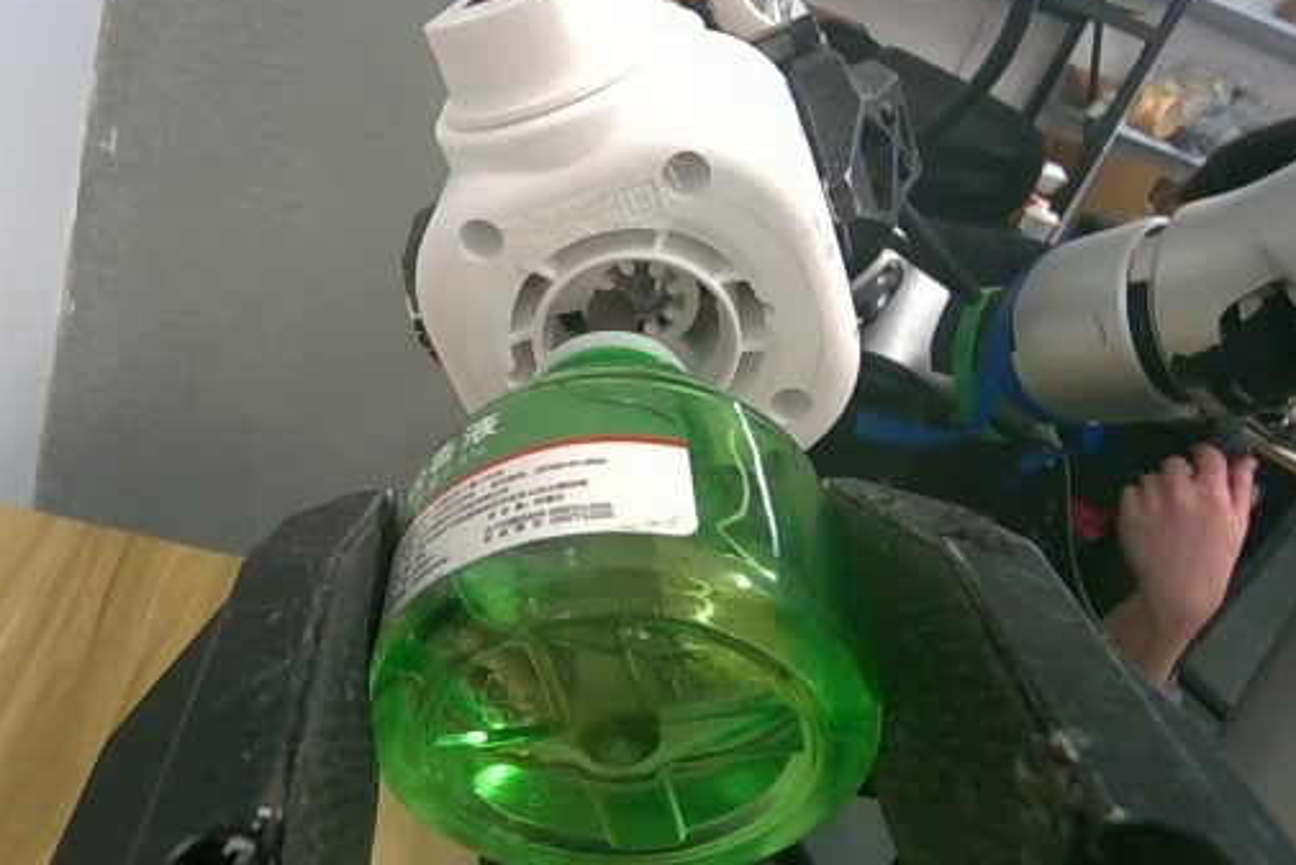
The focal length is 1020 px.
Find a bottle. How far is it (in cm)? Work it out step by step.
Position in the image: (622, 691)
Edges: (374, 678), (829, 555)
Apparent span = √((829 − 374)² + (678 − 555)²) = 471 px
True span ≈ 4.0 cm
Depth = focal length × true span / apparent span = 1020 × 4.0 / 471 = 8.7 cm
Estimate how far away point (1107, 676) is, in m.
0.062
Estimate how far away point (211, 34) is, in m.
0.646
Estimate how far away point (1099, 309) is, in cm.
31.3
